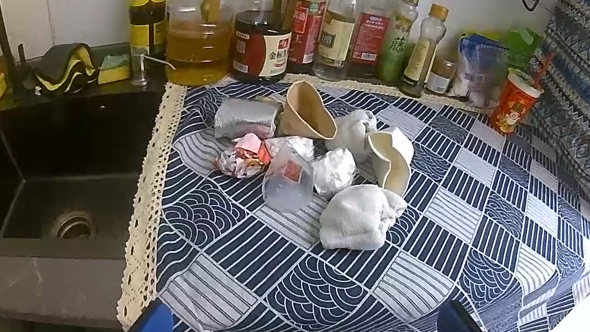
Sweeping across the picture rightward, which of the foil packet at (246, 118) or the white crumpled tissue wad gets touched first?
The foil packet
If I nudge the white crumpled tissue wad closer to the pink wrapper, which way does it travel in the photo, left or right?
Left
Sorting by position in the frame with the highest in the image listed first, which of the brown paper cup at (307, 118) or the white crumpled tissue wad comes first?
The brown paper cup
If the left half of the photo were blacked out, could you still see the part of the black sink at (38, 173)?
No
